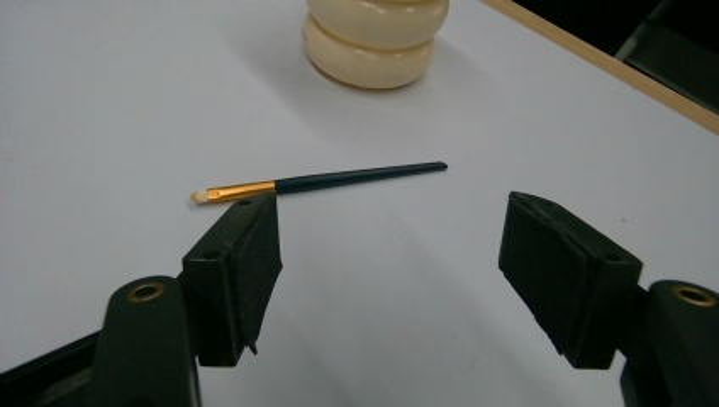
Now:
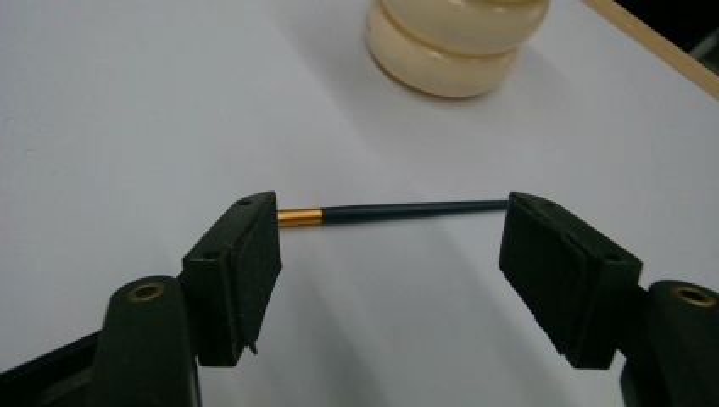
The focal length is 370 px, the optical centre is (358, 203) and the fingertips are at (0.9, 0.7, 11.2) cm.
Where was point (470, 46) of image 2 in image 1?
[389, 41]
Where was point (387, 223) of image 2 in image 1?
[335, 189]
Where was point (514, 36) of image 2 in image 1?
[426, 29]
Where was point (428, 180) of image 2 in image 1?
[369, 153]
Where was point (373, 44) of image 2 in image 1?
[310, 52]
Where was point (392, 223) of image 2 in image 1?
[339, 188]
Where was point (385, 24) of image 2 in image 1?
[317, 32]
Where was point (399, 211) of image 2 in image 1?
[345, 177]
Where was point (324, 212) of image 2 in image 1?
[277, 184]
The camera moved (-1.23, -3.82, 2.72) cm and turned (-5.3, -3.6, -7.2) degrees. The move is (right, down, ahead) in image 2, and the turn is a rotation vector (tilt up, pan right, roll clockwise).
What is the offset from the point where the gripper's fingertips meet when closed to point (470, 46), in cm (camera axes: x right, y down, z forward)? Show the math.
Same point in image 1: (389, 41)
Lens distortion: small
Corrected for the turn = (389, 41) rotated by (5.3, 3.6, 7.2) degrees = (438, 4)
Shift in y = 4 - 46 = -42 px
Pixels from centre = 4 - 203 = -199 px
Depth = (focal length * move down - pixels from centre * move ahead) / shift = (370 * (-3.82) - (-199) * 2.72) / (-42) = (-1413.4 - (-541.28)) / (-42) = -872.12 / (-42) = 20.8 cm
Right of the camera = (x - centre x) * depth / focal length = (470 - 358) * 20.8 / 370 = 6.3 cm
Down from the camera = (y - centre y) * depth / focal length = (46 - 203) * 20.8 / 370 = -8.8 cm
Offset = (right, down, depth) - fingertips = (6.3, -8.8, 20.8) - (0.9, 0.7, 11.2) = (5.4, -9.5, 9.6) cm
Would closing now pinch that exact spot? no
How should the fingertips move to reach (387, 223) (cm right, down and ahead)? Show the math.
Same point in image 1: (335, 189)
Lens distortion: small
Corrected for the turn = (335, 189) rotated by (5.3, 3.6, 7.2) degrees = (362, 153)
Shift in y = 153 - 223 = -70 px
Pixels from centre = 153 - 203 = -50 px
Depth = (focal length * move down - pixels from centre * move ahead) / shift = (370 * (-3.82) - (-50) * 2.72) / (-70) = (-1413.4 - (-136)) / (-70) = -1277.4 / (-70) = 18.2 cm
Right of the camera = (x - centre x) * depth / focal length = (387 - 358) * 18.2 / 370 = 1.4 cm
Down from the camera = (y - centre y) * depth / focal length = (223 - 203) * 18.2 / 370 = 1.0 cm
Offset = (right, down, depth) - fingertips = (1.4, 1.0, 18.2) - (0.9, 0.7, 11.2) = (0.5, 0.3, 7.0) cm
Would closing now pinch that exact spot? no
